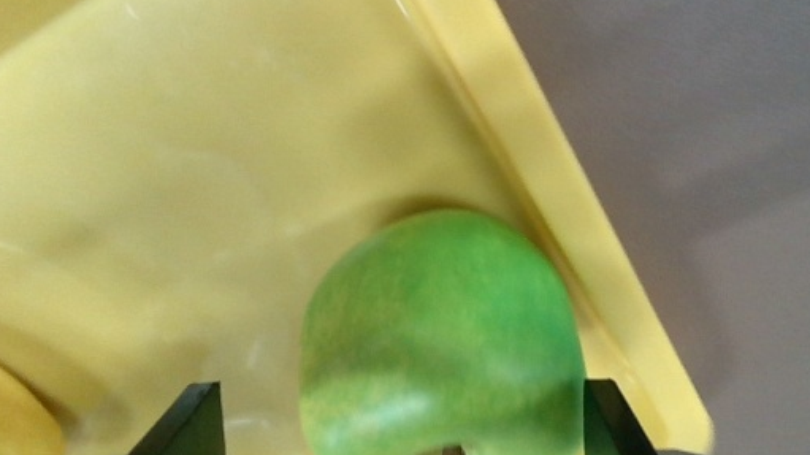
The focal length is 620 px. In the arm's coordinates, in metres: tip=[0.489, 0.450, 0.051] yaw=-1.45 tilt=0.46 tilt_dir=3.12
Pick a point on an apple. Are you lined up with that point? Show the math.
Apple: pixel (441, 381)
Where the gripper would land: (403, 392)
Offset right in the image ≈ 0.012 m
Offset up in the image ≈ 0.021 m
Image right, in the arm's axes = (cos(yaw), sin(yaw)) = (cos(-1.45), sin(-1.45)) = (0.121, -0.993)
Image up, in the arm's axes = (-sin(yaw), cos(yaw)) = (0.993, 0.121)
Move = offset right × image right + offset up × image up = 0.012 × (0.121, -0.993) + 0.021 × (0.993, 0.121) = (0.022, -0.009) m
New position = tip + move = (0.489, 0.450) + (0.022, -0.009) = (0.511, 0.441) m
Distance to move = √(0.022² + (-0.009)²) = 0.024 m
Lined up (within 0.02 m)? 0.024 ≥ 0.02, so no
